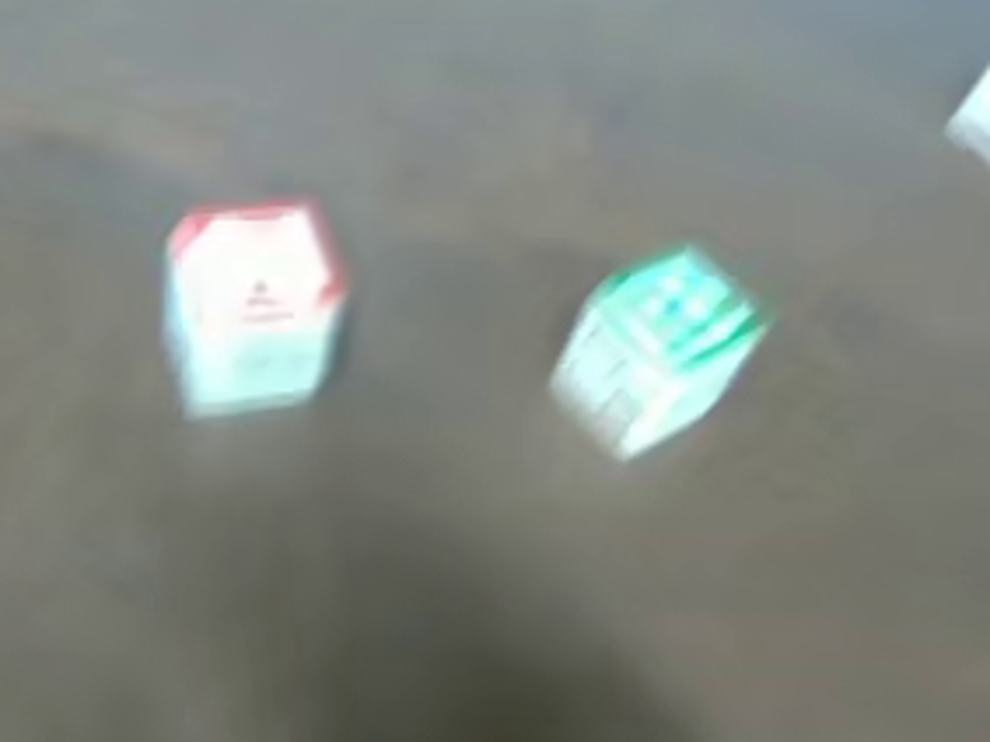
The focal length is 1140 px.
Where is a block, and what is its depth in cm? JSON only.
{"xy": [253, 271], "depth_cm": 24.0}
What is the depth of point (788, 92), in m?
0.377
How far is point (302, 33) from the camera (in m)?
0.344
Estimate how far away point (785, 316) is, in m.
0.311
